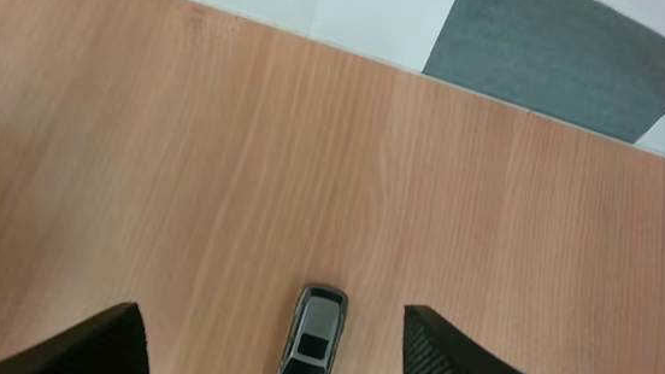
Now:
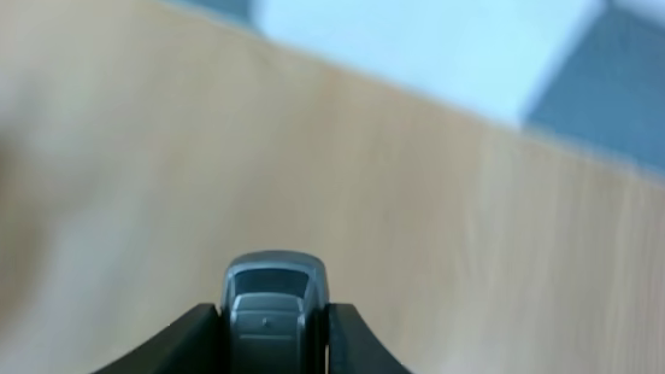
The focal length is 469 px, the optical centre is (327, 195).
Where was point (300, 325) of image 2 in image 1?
moved
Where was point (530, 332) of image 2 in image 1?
[422, 229]
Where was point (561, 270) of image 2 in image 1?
[449, 175]
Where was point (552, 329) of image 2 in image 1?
[441, 226]
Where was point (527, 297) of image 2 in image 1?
[418, 200]
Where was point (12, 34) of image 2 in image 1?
out of view
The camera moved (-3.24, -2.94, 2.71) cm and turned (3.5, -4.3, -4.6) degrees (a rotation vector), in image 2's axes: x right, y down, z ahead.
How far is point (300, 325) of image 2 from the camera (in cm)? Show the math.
Same point in image 1: it moved, so can't triangulate
Depth by eye ≈ 10.3 cm
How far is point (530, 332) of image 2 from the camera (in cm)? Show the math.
Same point in image 1: (422, 229)
Lens distortion: small
With the camera's turn undone = (422, 229) rotated by (-3.5, 4.3, 4.6) degrees = (456, 268)
Parallax in x = 456 - 530 = -74 px
Pixels from centre = 456 - 327 = 129 px
Depth = (focal length · move right - pixels from centre · move ahead) / parallax = (469 · (-3.24) - 129 · 2.71) / (-74) = (-1519.56 - 349.59) / (-74) = -1869.15 / (-74) = 25.3 cm
